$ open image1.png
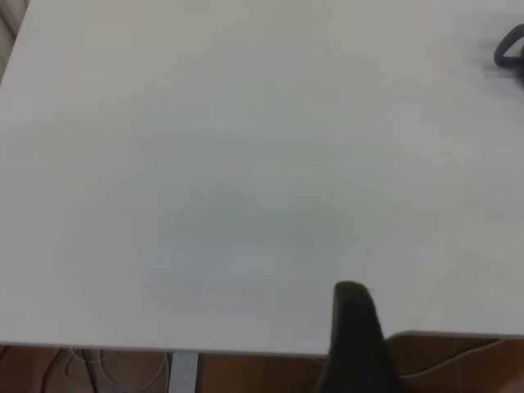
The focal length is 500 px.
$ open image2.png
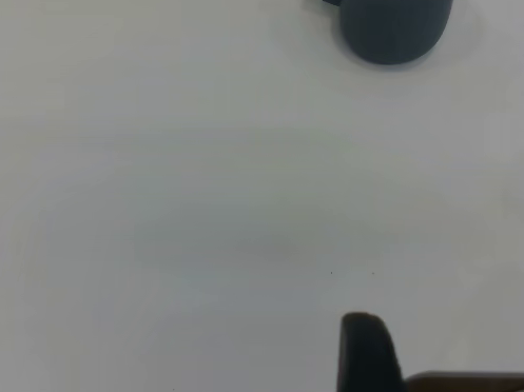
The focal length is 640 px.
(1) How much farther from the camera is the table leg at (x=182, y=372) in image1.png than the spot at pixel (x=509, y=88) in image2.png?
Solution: 53.2 cm
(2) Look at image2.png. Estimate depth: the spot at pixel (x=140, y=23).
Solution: 59.9 cm
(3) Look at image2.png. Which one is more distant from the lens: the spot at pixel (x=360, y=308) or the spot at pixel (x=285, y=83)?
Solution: the spot at pixel (x=285, y=83)
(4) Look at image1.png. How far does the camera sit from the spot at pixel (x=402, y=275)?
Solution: 47.4 cm
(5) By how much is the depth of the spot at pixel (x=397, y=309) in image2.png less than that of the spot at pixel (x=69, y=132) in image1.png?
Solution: 7.7 cm
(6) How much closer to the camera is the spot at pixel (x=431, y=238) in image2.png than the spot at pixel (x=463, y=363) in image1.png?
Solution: 64.1 cm
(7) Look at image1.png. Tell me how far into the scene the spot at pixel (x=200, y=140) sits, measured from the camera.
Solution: 54.3 cm
